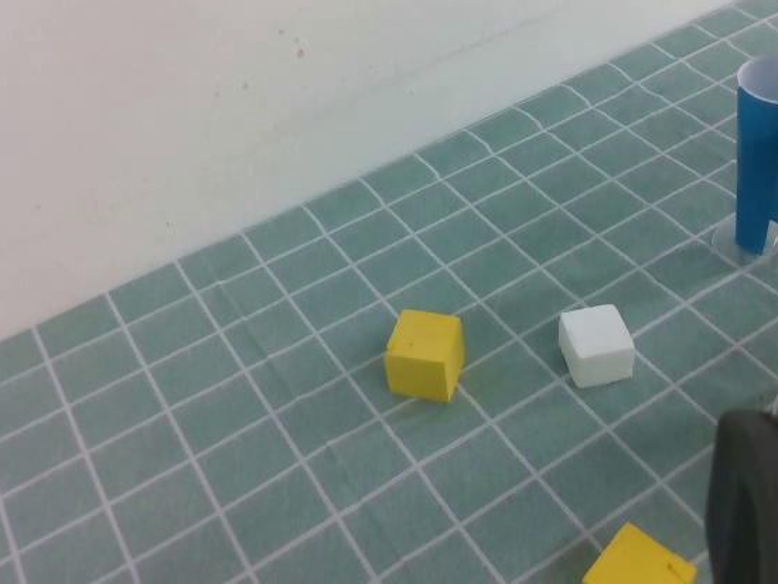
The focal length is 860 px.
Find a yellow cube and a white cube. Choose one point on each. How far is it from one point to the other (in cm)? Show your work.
Yellow cube: at (425, 351), depth ~ 47.8 cm
White cube: at (594, 337), depth ~ 48.0 cm
Offset across the image ~ 9.5 cm
Depth offset = 48.0 - 47.8 = 0.2 cm
Total distance = sqrt(offset across the image**2 + depth offset**2) = sqrt(9.5**2 + 0.2**2) = 9.5 cm
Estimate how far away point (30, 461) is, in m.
0.492
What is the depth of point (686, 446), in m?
0.459
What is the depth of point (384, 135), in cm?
67.0
